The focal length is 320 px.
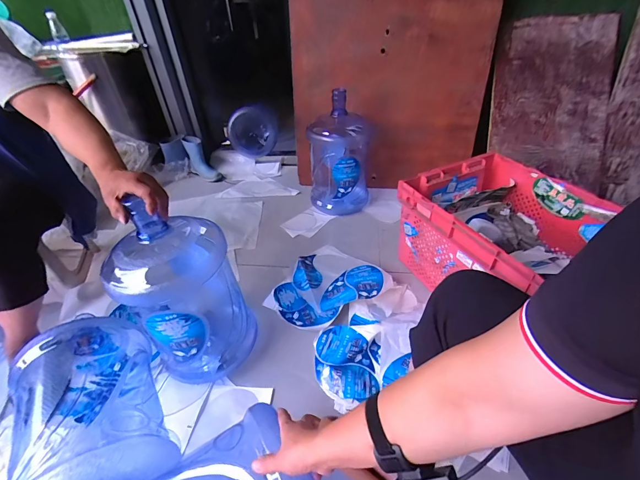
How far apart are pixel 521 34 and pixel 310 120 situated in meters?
0.995

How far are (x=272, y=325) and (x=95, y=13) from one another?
56.00 inches

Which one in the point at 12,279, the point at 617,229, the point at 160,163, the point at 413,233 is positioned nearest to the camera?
the point at 617,229

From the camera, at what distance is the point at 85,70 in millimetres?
1286

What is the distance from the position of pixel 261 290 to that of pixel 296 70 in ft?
2.770

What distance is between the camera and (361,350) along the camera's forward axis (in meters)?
0.870

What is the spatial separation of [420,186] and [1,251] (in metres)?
1.084

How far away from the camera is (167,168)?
1656 millimetres

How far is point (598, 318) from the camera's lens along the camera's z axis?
0.226 m

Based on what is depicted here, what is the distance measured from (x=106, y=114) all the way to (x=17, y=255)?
0.940 m

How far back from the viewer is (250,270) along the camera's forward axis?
115.7 cm

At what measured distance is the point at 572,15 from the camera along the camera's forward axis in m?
1.396

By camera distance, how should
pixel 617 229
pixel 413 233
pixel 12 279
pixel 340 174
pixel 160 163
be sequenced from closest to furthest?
1. pixel 617 229
2. pixel 12 279
3. pixel 413 233
4. pixel 340 174
5. pixel 160 163

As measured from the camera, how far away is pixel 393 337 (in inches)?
34.26

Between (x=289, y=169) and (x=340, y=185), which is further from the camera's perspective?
(x=289, y=169)

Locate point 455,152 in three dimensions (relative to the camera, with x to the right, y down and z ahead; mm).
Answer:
(654, -422, 1559)

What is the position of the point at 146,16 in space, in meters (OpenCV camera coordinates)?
(-0.681, -0.878, 1.267)

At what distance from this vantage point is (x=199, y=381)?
816mm

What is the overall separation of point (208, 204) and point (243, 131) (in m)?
0.439

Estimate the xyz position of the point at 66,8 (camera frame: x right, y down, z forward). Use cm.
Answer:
(-100.4, -91.8, 127.9)

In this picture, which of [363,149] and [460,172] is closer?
[460,172]

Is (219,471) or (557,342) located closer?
(557,342)

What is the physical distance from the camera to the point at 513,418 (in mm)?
272
